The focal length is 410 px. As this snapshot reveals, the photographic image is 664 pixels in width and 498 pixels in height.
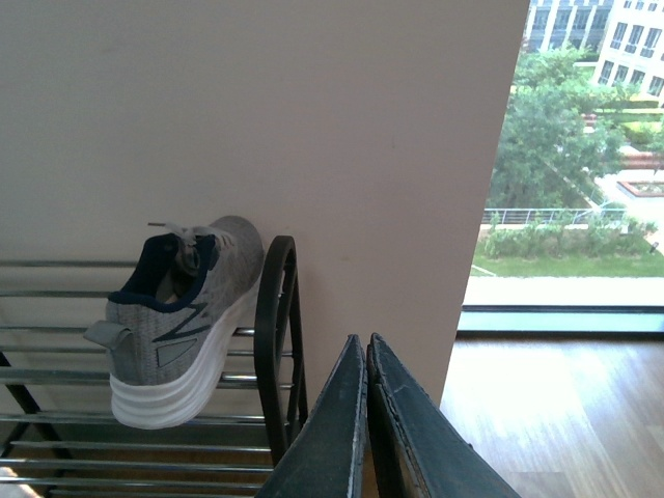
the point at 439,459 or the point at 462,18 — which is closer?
the point at 439,459

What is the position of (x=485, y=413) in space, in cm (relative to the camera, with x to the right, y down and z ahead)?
(36.6, 38.3, 98.6)

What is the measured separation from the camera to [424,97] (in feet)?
1.50

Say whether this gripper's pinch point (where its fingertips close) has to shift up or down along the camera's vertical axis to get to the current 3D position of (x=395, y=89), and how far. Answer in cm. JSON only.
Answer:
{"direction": "up", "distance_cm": 20.3}

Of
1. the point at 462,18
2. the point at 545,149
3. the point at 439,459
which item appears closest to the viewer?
the point at 439,459

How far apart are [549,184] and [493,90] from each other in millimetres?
641

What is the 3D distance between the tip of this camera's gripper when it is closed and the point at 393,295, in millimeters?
505

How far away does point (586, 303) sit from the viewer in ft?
3.94

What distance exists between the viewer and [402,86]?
450 mm

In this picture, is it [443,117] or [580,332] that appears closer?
[443,117]

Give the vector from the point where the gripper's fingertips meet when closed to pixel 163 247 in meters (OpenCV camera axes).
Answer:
(-0.157, -0.028, 0.263)

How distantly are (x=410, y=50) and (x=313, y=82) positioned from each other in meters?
0.11

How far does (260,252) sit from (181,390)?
19.4cm

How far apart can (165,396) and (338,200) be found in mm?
304

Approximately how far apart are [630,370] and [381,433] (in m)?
1.31

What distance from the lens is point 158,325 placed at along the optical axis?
11.70 inches

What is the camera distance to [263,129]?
0.47 meters

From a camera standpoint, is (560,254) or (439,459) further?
(560,254)

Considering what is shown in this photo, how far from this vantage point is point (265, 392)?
1.254ft

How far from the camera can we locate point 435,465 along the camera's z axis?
61 millimetres

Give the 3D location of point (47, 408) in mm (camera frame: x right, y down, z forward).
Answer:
(-518, 281, 744)

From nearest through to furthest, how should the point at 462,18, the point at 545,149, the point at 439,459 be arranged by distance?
the point at 439,459 < the point at 462,18 < the point at 545,149

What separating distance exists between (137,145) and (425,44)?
1.135ft

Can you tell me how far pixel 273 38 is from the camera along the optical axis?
0.43 metres

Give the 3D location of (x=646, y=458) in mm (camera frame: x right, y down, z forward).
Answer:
(683, 443, 890)

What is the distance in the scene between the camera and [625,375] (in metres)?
1.07

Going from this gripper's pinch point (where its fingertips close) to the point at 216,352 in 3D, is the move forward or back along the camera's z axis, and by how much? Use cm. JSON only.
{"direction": "forward", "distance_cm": 26.0}
